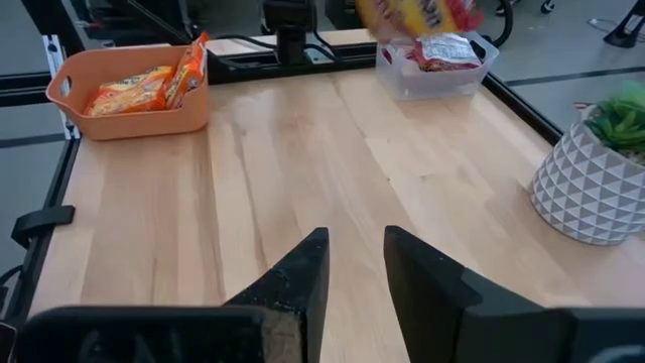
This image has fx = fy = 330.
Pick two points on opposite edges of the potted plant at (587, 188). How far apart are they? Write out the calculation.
Real size ≈ 16.2 cm
Opposite edges: (587, 107), (587, 242)
Size in pixels = 242 - 107 = 135 px
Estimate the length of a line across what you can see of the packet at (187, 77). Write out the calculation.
Real size ≈ 11.3 cm
Opposite edges: (171, 108), (207, 40)
Size in pixels = √((207 - 171)² + (108 - 40)²) = 77 px
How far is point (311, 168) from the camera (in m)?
0.464
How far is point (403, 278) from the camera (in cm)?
8.6
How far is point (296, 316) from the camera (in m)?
0.052
